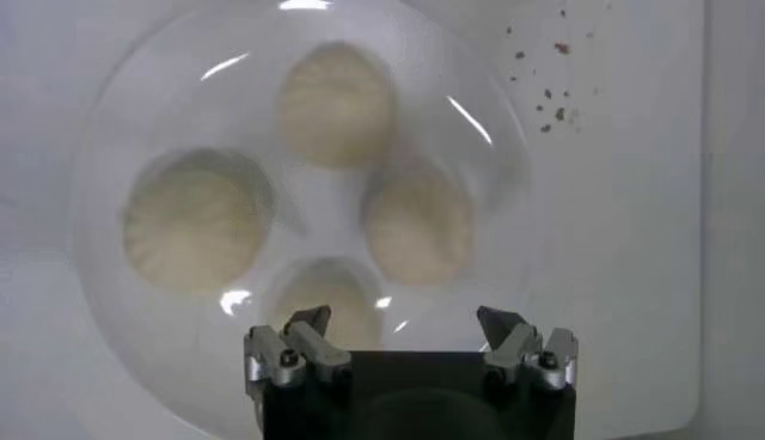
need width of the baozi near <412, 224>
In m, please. 0.085 metres
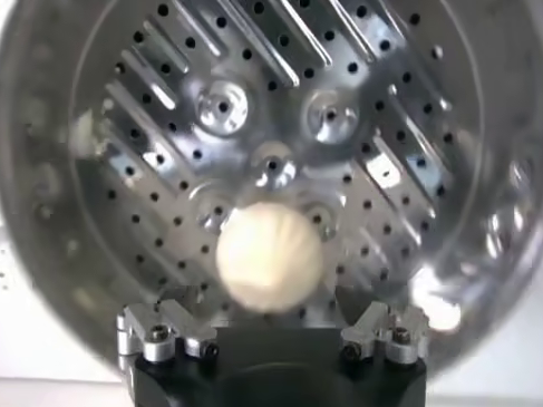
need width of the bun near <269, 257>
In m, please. 0.073 metres
